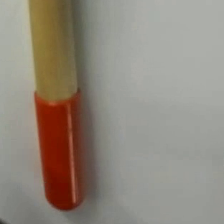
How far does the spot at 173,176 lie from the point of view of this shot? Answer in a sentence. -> It's about 21 cm away.
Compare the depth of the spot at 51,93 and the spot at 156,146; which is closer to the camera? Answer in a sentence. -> The closer one is the spot at 51,93.
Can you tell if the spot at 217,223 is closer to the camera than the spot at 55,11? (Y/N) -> N
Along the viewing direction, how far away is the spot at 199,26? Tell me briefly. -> Maybe 18 cm.
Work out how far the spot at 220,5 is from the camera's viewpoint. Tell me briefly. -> About 18 cm from the camera.
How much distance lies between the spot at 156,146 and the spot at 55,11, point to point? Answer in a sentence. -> I'd say 7 cm.
